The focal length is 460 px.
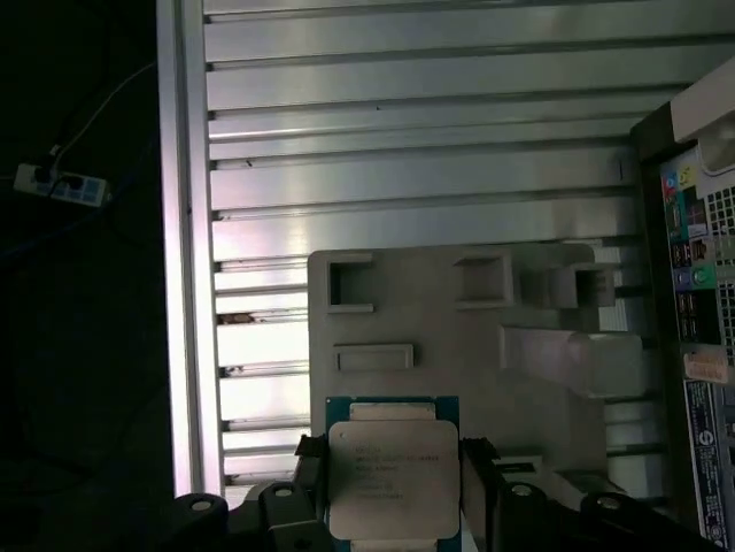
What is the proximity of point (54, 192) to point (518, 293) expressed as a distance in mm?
1243

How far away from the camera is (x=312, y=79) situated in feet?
1.167

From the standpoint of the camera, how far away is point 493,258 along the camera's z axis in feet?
1.009

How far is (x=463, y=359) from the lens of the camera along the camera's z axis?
336 mm

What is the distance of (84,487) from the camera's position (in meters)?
1.131

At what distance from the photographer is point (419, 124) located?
1.164 feet

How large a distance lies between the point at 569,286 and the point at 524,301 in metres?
0.042

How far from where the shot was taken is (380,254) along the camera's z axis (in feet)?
1.120

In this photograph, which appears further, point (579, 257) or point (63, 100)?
point (63, 100)

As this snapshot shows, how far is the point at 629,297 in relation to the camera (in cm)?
34.7

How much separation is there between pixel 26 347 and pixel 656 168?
1.368m

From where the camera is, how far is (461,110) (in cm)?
35.6

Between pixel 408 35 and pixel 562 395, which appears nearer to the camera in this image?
pixel 562 395

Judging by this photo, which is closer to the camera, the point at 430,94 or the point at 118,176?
the point at 430,94

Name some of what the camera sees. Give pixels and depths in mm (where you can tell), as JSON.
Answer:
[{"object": "grey holder plate", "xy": [539, 383]}, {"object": "cpu", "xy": [392, 474], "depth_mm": 141}]

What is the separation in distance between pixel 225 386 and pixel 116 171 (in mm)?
1063

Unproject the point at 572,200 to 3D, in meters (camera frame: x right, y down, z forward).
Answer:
(0.159, -0.063, 0.351)

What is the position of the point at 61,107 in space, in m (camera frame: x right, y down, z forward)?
(-0.811, -0.461, 1.189)
